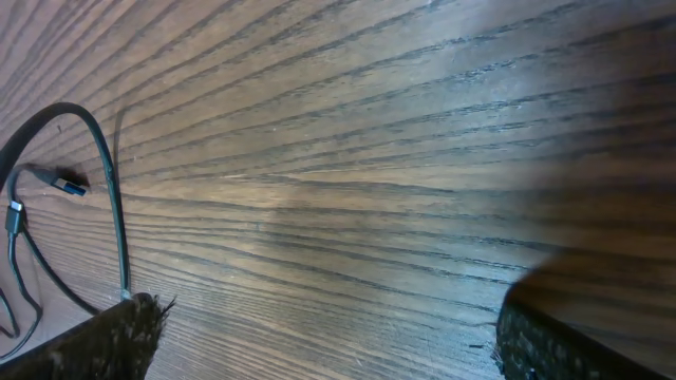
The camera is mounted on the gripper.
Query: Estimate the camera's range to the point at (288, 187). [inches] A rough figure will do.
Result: 5 inches, roughly.
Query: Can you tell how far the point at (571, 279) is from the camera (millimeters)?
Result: Estimated at 85 millimeters.
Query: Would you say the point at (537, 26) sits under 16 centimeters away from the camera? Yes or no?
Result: Yes
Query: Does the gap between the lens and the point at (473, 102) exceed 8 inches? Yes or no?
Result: No
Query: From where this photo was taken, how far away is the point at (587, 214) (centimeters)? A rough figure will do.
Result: 8 centimeters, roughly.
